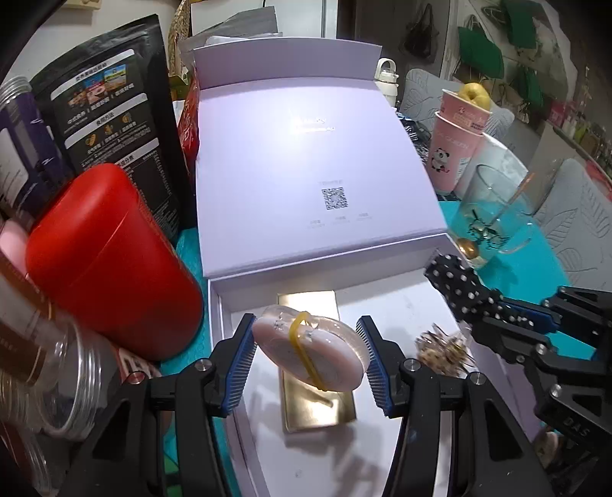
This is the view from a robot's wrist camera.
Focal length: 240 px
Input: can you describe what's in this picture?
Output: a gripper holds a pale pink item with a yellow band over an open lilac box on a cluttered teal table, with jars, a red container and cups around it.
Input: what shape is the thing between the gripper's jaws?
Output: a rounded oval
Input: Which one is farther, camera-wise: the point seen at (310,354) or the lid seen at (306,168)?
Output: the lid
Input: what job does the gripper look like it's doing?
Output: it seems to be moving a small item into or out of a box.
